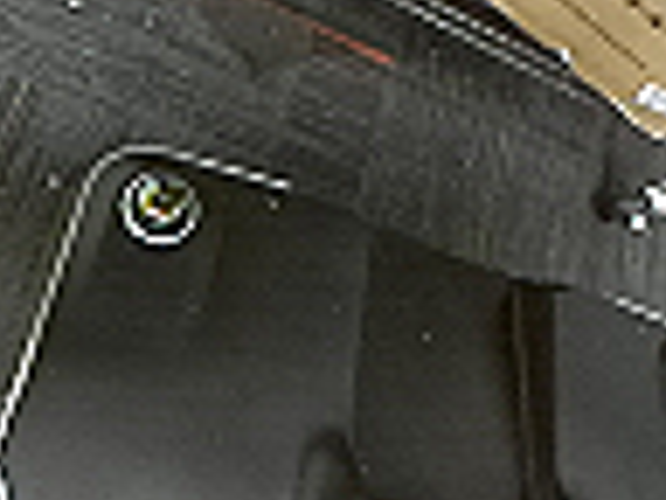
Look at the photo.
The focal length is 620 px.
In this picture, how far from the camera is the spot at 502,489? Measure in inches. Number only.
20.1
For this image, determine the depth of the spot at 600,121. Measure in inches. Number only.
41.5
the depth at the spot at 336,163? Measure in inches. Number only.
32.9
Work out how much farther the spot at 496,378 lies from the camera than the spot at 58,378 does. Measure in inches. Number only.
7.2
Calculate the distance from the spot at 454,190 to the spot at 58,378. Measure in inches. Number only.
25.5
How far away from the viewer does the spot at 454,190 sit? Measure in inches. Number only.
35.5
